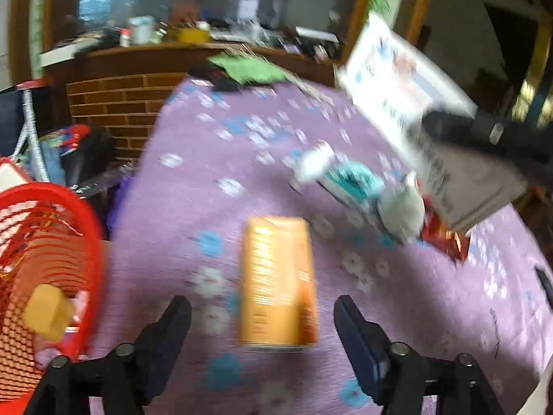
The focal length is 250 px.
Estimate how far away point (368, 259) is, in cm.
22.1
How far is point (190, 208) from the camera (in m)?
0.22
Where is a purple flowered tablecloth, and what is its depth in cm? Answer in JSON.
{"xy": [191, 208], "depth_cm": 22.0}
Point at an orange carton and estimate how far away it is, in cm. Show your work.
Location: (277, 280)
Opposite edges: (240, 281), (315, 282)
Apparent span = sqrt((315 - 240)**2 + (282 - 281)**2) = 75 px
Actual span ~ 5.1 cm
Distance from the camera = focal length * actual span / apparent span = 250 * 5.1 / 75 = 17.0 cm
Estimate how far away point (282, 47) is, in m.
0.68
